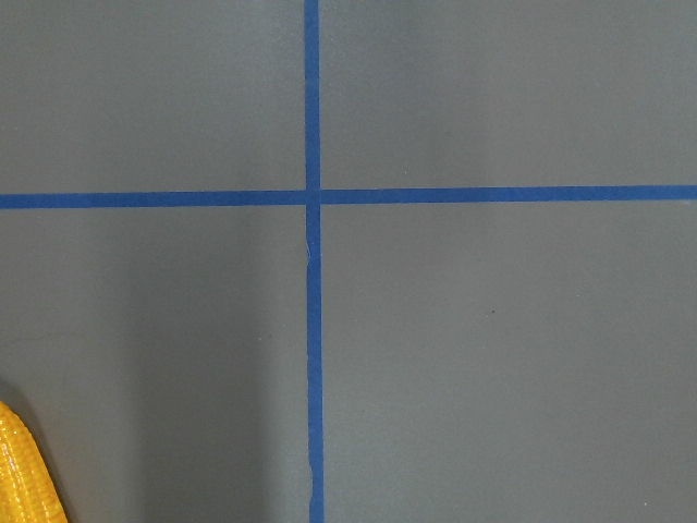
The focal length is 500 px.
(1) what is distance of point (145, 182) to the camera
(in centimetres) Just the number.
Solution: 34.1
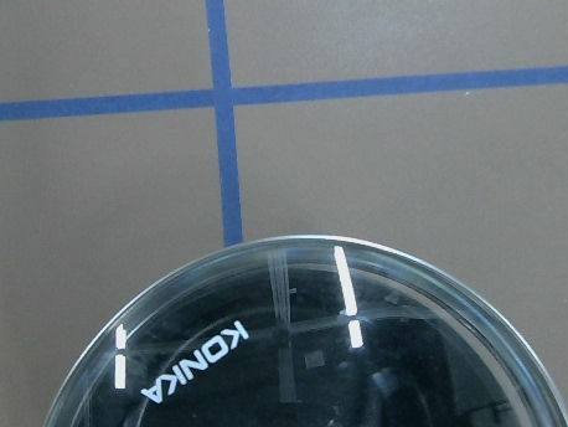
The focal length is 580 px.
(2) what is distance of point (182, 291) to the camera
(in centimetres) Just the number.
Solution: 23.5
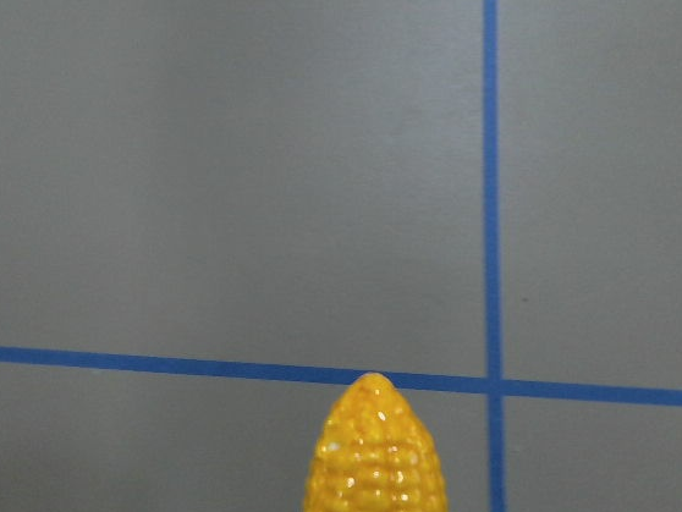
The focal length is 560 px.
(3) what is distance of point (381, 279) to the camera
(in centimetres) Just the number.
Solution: 37.7
